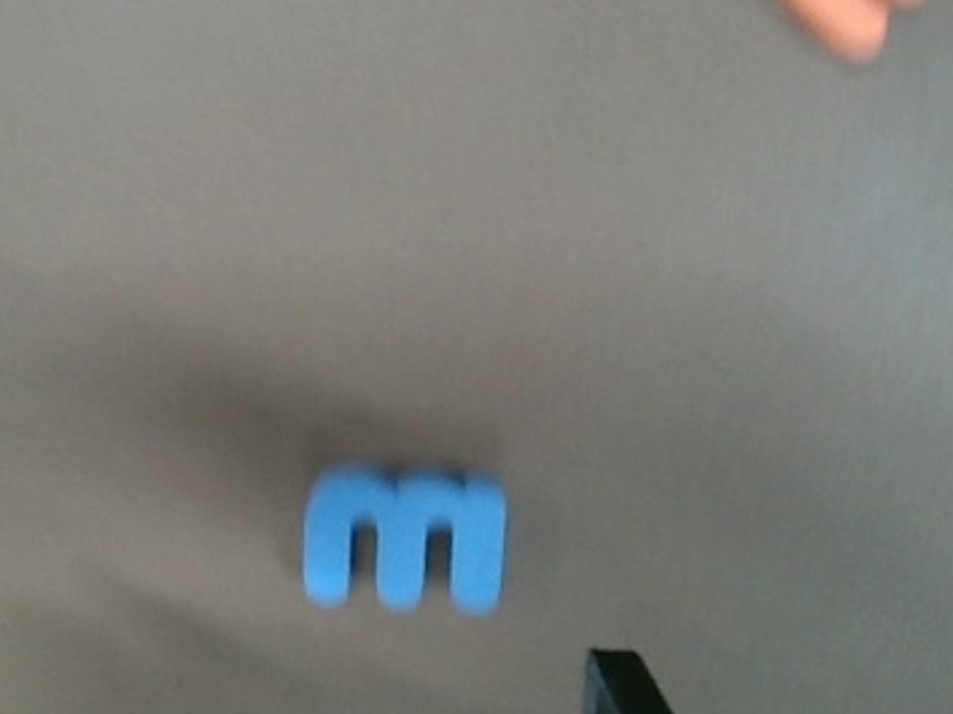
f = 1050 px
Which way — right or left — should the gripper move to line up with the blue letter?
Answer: right
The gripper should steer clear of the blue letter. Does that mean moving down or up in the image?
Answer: down
